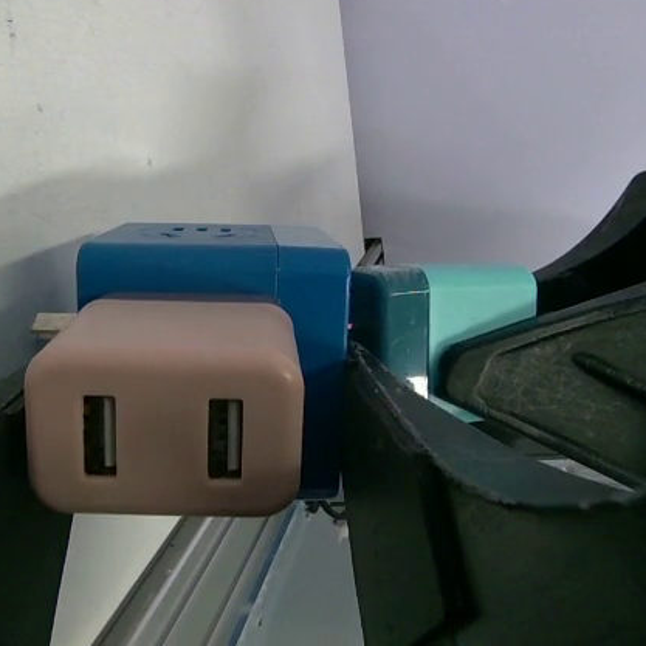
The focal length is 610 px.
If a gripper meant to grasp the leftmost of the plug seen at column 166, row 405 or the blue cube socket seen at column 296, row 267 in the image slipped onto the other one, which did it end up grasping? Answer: The blue cube socket
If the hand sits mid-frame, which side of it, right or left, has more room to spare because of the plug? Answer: Right
